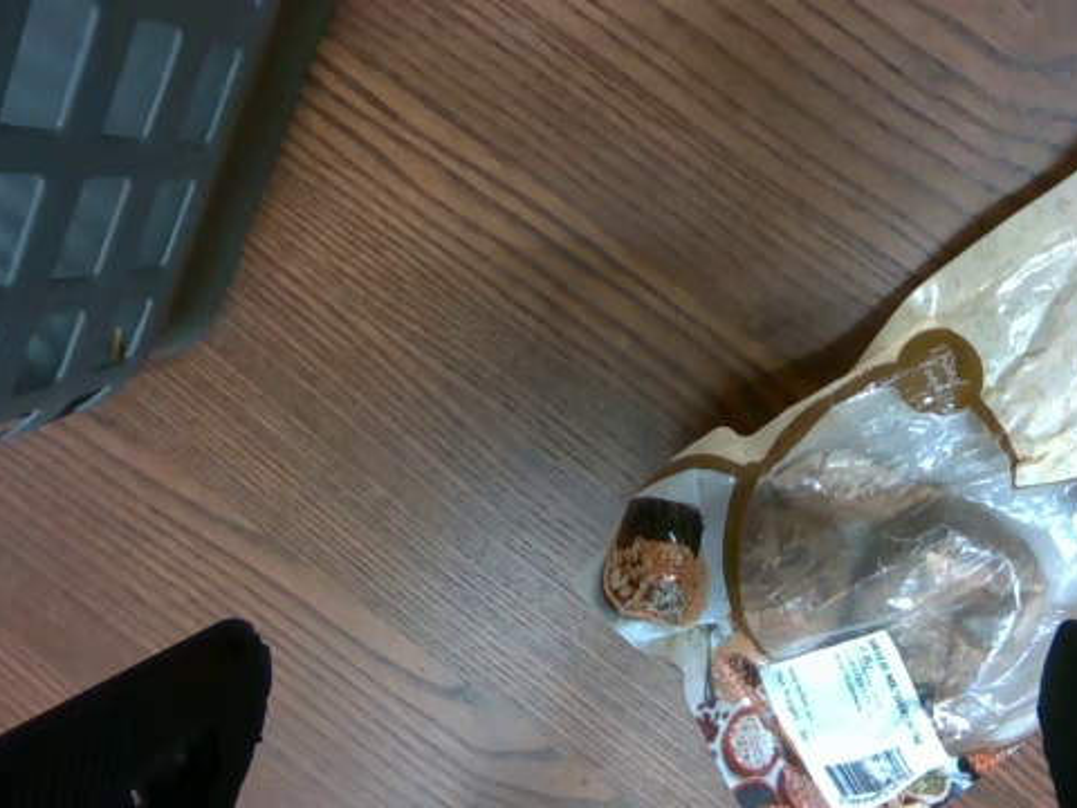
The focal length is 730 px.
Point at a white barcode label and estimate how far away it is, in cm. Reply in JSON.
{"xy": [855, 726], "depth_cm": 21.0}
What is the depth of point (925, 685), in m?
0.205
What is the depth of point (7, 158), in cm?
13.9
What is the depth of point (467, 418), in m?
0.245
